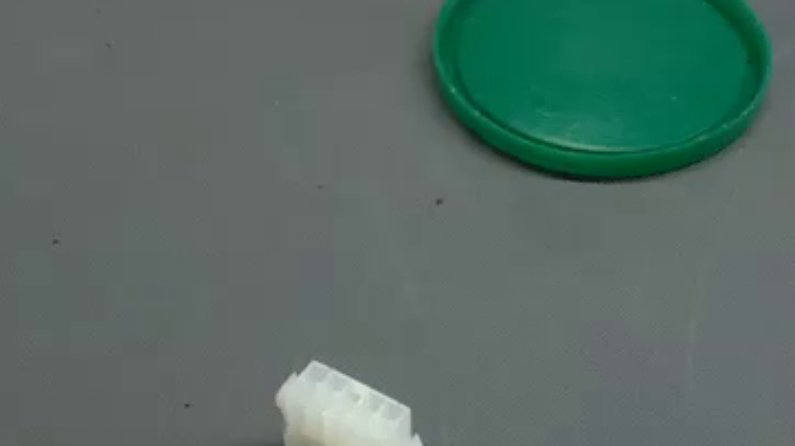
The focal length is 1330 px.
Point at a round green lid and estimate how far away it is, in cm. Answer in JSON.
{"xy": [600, 53], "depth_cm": 34.4}
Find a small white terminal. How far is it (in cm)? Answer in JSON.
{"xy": [350, 438], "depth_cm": 24.8}
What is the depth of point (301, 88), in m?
0.335
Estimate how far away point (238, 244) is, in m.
0.301
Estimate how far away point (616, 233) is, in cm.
30.7
